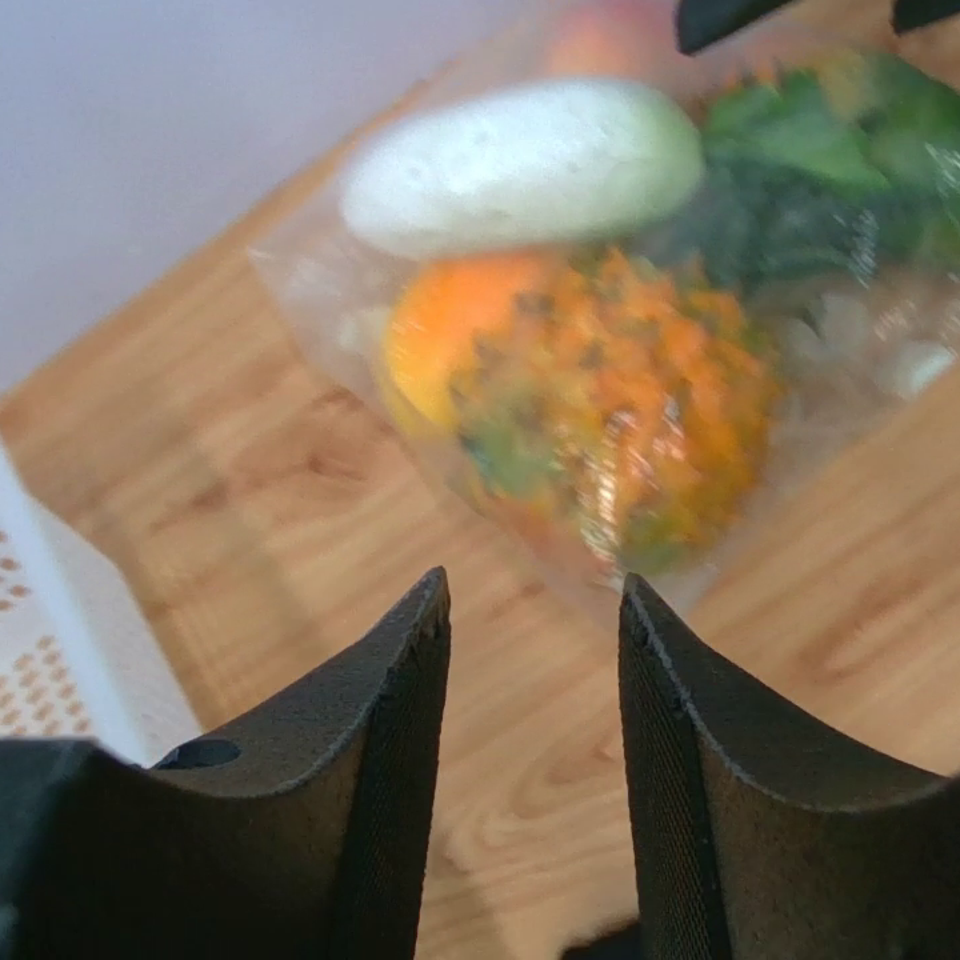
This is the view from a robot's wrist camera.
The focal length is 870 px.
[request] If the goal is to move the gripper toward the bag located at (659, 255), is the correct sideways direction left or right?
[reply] Right
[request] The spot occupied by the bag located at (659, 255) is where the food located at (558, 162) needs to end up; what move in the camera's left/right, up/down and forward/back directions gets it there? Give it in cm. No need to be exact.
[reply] Right: 3 cm, down: 3 cm, back: 0 cm
